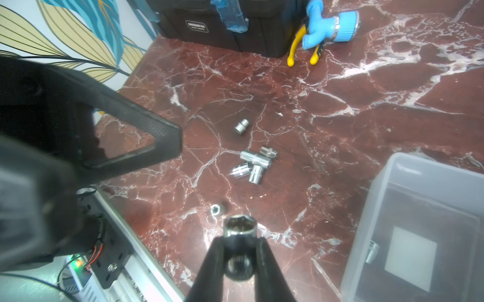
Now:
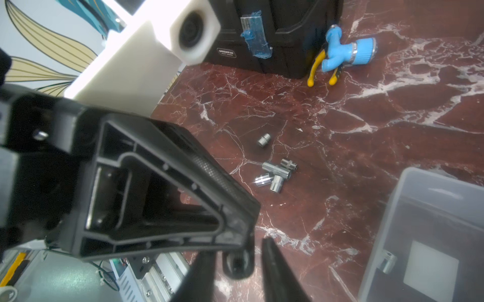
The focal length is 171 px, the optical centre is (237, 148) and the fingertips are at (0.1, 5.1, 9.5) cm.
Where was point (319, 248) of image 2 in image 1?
[301, 240]
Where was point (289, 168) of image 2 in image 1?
[269, 157]
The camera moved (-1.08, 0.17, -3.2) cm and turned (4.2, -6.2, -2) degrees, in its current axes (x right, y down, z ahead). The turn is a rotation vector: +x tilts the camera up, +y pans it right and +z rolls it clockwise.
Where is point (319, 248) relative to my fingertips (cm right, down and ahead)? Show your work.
In image 1: (301, 240)
Lens distortion: small
With the camera's turn undone = (301, 240) rotated by (-4.2, 6.2, 2) degrees = (323, 265)
Parallax in y = 265 - 248 = 17 px
Pixels from centre = 265 - 148 = 117 px
Depth = (focal length · move down - pixels from centre · move ahead) / parallax = (171 · 0.17 - 117 · (-3.2)) / 17 = (29.07 - (-374.4)) / 17 = 403.47 / 17 = 23.7 cm
Right of the camera ≈ 11.4 cm
Down from the camera ≈ 13.0 cm
Offset = (right, down, depth) - fingertips = (11.4, 13.0, 23.7) - (0.1, 5.1, 9.5) = (11.3, 7.9, 14.2) cm
Is that point where the fingertips would close? no
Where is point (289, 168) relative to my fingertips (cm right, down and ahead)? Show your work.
In image 1: (269, 157)
Lens distortion: small
With the camera's turn undone = (269, 157) rotated by (-4.2, 6.2, 2) degrees = (288, 172)
Parallax in y = 172 - 168 = 4 px, too small to triangulate
Estimated depth ≈ 28.2 cm
Right of the camera ≈ 8.7 cm
Down from the camera ≈ 3.1 cm
Offset = (right, down, depth) - fingertips = (8.7, 3.1, 28.2) - (0.1, 5.1, 9.5) = (8.6, -2.0, 18.7) cm
Is that point where the fingertips would close? no
